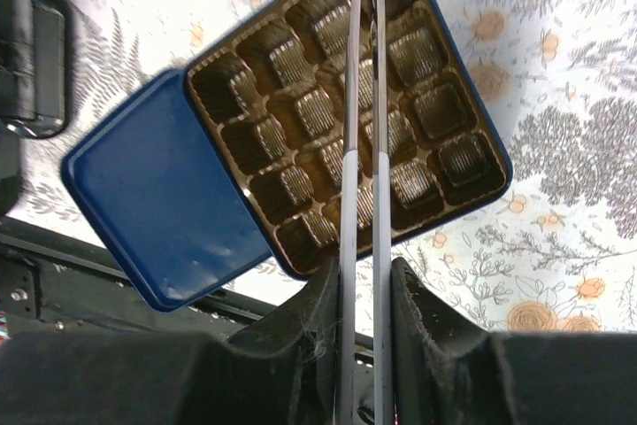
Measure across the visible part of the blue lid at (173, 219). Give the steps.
True size ≈ 19.3 cm
Endpoints: (113, 111), (213, 289)
Size in pixels = sqrt((213 - 113)^2 + (289 - 111)^2) = 204 px
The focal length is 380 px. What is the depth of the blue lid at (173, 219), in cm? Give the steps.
Depth = focal length * true size / size in pixels = 380 * 19.3 / 204 = 36.0 cm
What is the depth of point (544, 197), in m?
0.300
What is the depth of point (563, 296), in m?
0.318
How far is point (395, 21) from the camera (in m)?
0.250
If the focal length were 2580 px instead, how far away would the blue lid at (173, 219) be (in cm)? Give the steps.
Depth = focal length * true size / size in pixels = 2580 * 19.3 / 204 = 244.1 cm
